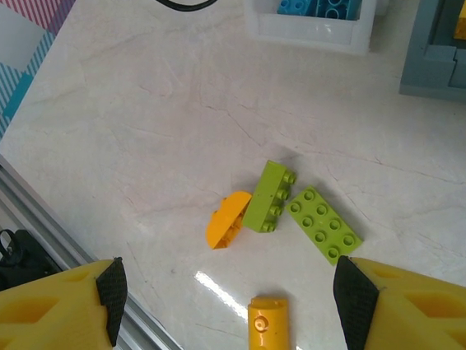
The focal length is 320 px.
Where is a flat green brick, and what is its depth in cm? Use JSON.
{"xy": [324, 225], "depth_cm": 27.3}
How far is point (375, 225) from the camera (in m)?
0.273
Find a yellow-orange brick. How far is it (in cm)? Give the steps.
Position in the image: (267, 325)
Opposite edges: (248, 323), (289, 323)
Apparent size = 289 − 248 = 41 px
Physical size ≈ 3.6 cm
Depth = focal length × physical size / apparent size = 320 × 3.6 / 41 = 28.1 cm
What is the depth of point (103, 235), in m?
0.402
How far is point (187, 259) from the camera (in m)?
0.344
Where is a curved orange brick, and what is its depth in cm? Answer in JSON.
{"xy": [228, 219], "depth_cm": 29.9}
